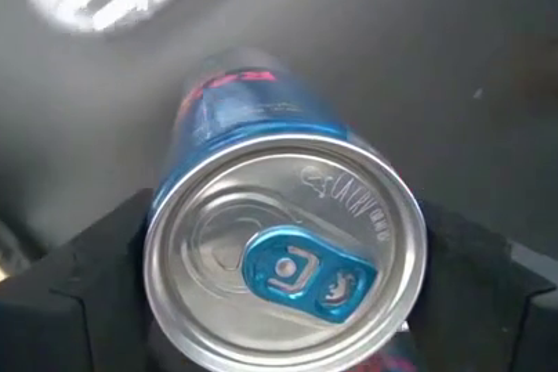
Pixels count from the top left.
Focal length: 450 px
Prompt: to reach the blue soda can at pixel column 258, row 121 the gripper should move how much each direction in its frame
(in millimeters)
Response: left: 4, up: 29, back: 16

